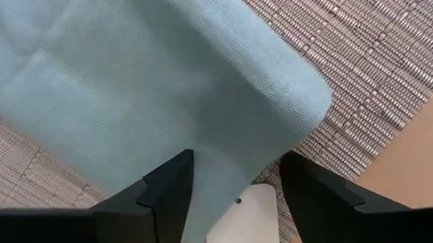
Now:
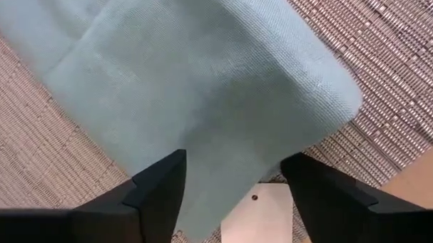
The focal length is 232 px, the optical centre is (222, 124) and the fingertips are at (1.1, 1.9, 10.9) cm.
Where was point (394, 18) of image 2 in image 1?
[347, 16]
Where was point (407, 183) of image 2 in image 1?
[382, 171]
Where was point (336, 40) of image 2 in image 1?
[298, 40]
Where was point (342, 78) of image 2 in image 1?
[311, 78]
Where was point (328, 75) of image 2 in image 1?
[298, 77]
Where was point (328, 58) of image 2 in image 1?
[295, 61]
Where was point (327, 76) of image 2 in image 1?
[297, 79]
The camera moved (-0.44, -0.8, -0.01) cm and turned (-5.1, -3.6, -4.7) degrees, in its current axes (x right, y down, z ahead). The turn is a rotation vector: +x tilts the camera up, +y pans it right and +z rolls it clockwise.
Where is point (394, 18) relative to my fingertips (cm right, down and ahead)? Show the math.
Same point in image 1: (347, 16)
Lens distortion: small
Corrected for the turn = (347, 16) rotated by (5.1, 3.6, 4.7) degrees = (383, -3)
Shift in y = -3 - 18 = -21 px
Pixels from centre = -3 - 124 = -127 px
Depth = (focal length × move down - pixels from centre × move ahead) / shift = (232 × (-0.8) - (-127) × (-0.01)) / (-21) = (-185.6 - 1.27) / (-21) = -186.87 / (-21) = 8.9 cm
Right of the camera = (x - centre x) × depth / focal length = (394 - 222) × 8.9 / 232 = 6.6 cm
Down from the camera = (y - centre y) × depth / focal length = (18 - 124) × 8.9 / 232 = -4.1 cm
From the fingertips = (right, down, depth) - fingertips = (6.6, -4.1, 8.9) - (1.1, 1.9, 10.9) = (5.5, -6.0, -2.0) cm
Between the fingers? no
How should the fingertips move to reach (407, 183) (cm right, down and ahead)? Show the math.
Same point in image 1: (382, 171)
Lens distortion: small
Corrected for the turn = (382, 171) rotated by (5.1, 3.6, 4.7) degrees = (398, 165)
Shift in y = 165 - 183 = -18 px
Pixels from centre = 165 - 124 = 41 px
Depth = (focal length × move down - pixels from centre × move ahead) / shift = (232 × (-0.8) - 41 × (-0.01)) / (-18) = (-185.6 - (-0.41)) / (-18) = -185.19 / (-18) = 10.3 cm
Right of the camera ≈ 8.4 cm
Down from the camera ≈ 2.7 cm
From the fingertips = (right, down, depth) - fingertips = (8.4, 2.7, 10.3) - (1.1, 1.9, 10.9) = (7.3, 0.8, -0.6) cm
Between the fingers? no
